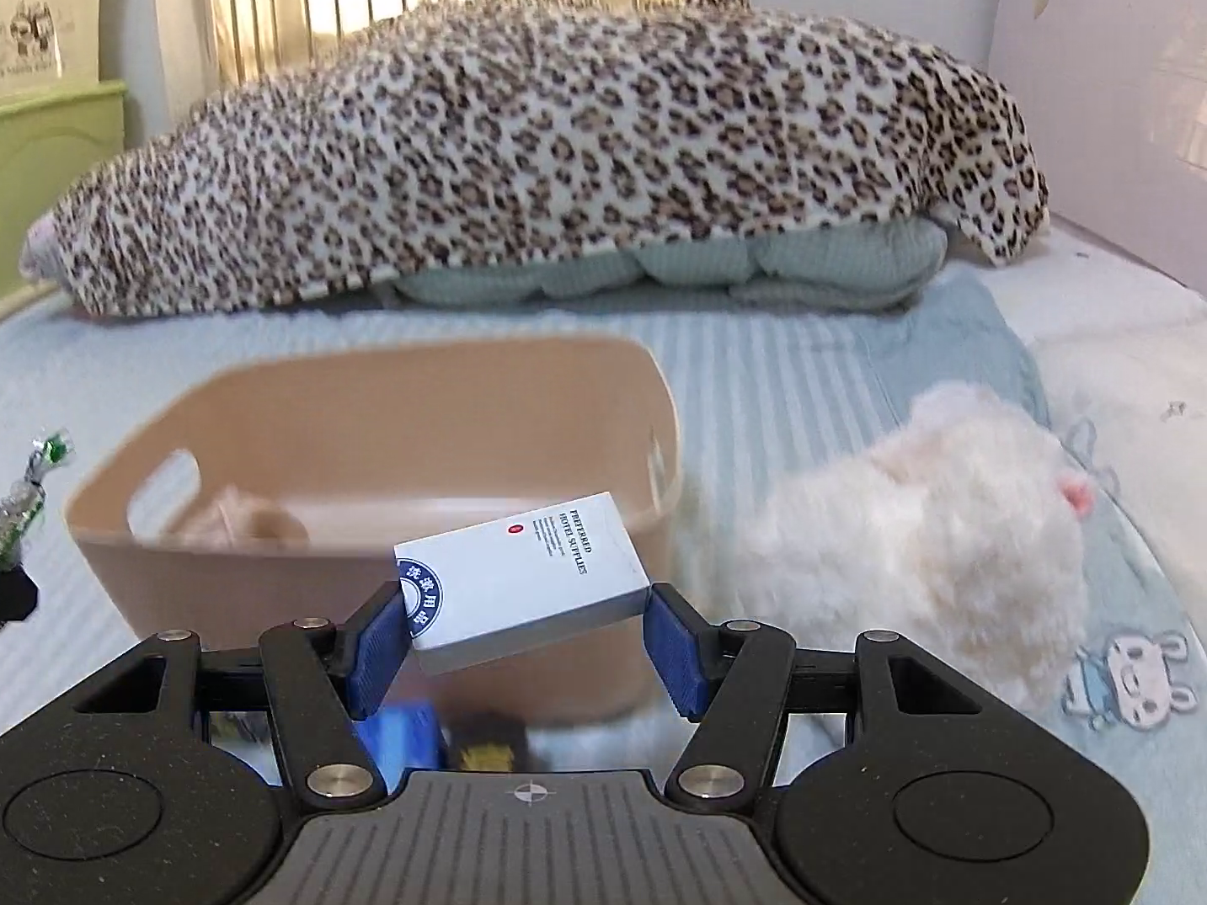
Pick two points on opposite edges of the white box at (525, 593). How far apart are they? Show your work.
Actual size ≈ 3.0 cm
Edges: (507, 518), (538, 645)
Size in pixels = √((538 − 507)² + (645 − 518)²) = 131 px
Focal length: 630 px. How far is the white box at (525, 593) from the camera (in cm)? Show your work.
Depth = focal length × actual size / size in pixels = 630 × 3.0 / 131 = 14.4 cm
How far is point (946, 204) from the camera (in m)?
0.59
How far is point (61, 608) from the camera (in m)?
0.34
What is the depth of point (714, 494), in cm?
40.8
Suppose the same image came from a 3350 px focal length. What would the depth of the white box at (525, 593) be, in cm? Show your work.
Depth = focal length × actual size / size in pixels = 3350 × 3.0 / 131 = 76.7 cm
